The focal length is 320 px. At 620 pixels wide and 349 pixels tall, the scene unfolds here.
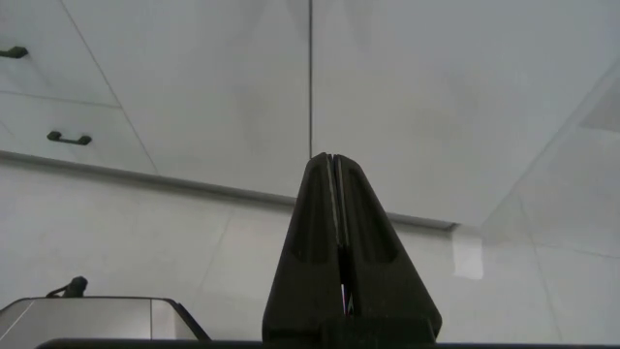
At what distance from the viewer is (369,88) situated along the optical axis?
52.2 cm

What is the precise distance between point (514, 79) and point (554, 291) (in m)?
0.546

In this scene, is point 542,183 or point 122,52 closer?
point 122,52

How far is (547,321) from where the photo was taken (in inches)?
26.56

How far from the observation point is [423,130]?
1.806 feet

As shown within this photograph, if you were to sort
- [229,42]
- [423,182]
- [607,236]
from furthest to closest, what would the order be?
[607,236] > [423,182] > [229,42]

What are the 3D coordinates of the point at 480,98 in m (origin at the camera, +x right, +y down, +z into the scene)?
(0.264, -0.117, 0.481)

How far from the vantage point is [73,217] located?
0.855 m

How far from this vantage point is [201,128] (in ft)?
2.149

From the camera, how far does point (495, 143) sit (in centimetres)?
53.2

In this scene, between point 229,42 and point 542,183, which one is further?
point 542,183

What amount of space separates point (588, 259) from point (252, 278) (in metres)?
0.807

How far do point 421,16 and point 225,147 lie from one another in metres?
0.453

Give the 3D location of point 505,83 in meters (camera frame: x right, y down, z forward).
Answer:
(0.287, -0.132, 0.456)

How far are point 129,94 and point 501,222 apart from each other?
0.922 metres

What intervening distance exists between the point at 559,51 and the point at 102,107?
80.1 centimetres

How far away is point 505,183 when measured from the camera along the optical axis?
0.589m

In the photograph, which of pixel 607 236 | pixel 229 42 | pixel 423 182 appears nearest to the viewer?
pixel 229 42

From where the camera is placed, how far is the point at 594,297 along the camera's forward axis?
703mm

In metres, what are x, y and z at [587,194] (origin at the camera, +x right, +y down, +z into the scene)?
(0.788, 0.054, 0.882)

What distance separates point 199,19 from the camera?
1.564 feet

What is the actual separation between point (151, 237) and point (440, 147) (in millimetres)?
713
